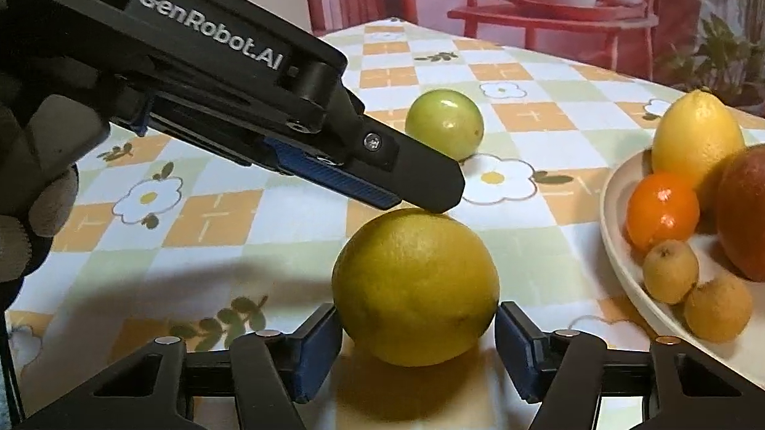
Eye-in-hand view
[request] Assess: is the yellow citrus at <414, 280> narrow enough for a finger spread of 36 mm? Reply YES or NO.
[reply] NO
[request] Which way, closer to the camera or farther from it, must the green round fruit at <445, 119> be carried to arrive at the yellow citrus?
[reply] closer
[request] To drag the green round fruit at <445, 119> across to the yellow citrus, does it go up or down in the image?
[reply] down
